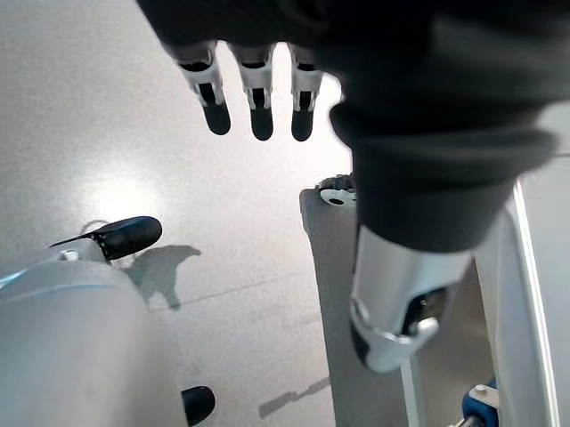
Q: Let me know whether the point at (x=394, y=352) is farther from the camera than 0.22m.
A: no
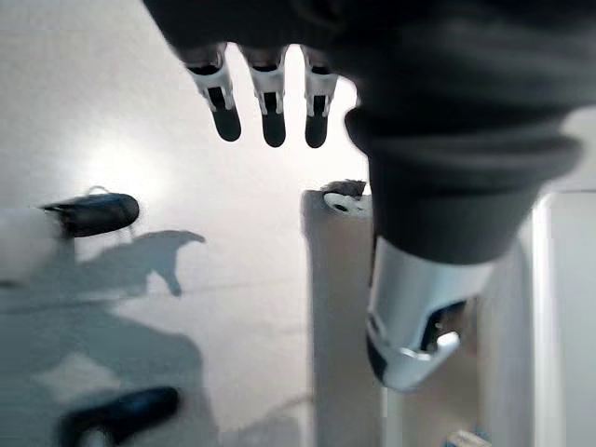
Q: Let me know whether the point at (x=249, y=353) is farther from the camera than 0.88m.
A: no
